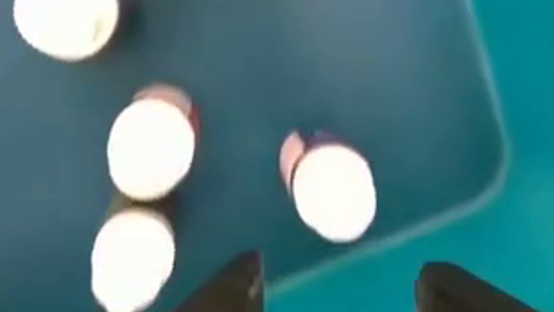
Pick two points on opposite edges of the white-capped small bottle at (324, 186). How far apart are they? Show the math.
Actual size ≈ 2.0 cm
Opposite edges: (287, 186), (375, 186)
Size in pixels = 375 - 287 = 88 px
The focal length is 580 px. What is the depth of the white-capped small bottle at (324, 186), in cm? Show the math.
Distance = focal length * actual size / size in pixels = 580 * 2.0 / 88 = 13.2 cm
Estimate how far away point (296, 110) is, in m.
0.159
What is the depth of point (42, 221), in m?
0.159
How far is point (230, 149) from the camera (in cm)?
16.0
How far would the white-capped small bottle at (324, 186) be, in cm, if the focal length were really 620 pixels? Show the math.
Distance = focal length * actual size / size in pixels = 620 * 2.0 / 88 = 14.1 cm
